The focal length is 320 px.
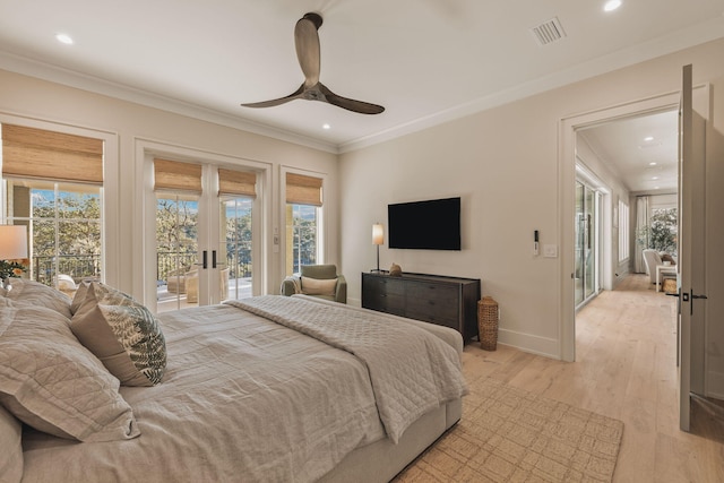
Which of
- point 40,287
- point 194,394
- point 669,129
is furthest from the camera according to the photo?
point 669,129

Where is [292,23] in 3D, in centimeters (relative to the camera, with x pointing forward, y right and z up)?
(241, -52, 163)

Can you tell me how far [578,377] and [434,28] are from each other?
10.2 ft

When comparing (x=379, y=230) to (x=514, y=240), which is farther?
(x=379, y=230)

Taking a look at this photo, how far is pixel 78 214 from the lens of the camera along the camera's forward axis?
3.23m

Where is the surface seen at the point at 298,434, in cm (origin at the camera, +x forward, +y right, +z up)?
(115, -23, -69)

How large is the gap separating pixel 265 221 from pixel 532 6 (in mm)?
3710

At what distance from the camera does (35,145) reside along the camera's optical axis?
292 centimetres

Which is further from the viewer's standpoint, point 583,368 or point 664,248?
point 664,248

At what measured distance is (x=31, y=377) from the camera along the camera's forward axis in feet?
2.82

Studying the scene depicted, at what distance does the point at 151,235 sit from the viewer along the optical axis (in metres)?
3.72

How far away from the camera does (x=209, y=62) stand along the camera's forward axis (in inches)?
115

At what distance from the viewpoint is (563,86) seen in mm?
3121

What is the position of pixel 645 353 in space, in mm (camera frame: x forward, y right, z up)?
(3295, 2892, -1143)

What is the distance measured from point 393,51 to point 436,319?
275cm

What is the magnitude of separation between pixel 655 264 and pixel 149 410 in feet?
31.9

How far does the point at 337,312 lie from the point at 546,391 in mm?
1768

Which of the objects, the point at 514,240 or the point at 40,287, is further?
the point at 514,240

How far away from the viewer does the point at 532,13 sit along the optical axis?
229 centimetres

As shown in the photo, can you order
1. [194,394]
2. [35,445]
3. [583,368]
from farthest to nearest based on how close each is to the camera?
[583,368], [194,394], [35,445]

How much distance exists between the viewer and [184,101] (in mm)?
3699

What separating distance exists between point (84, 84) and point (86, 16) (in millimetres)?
1089

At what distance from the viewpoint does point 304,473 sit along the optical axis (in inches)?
44.6
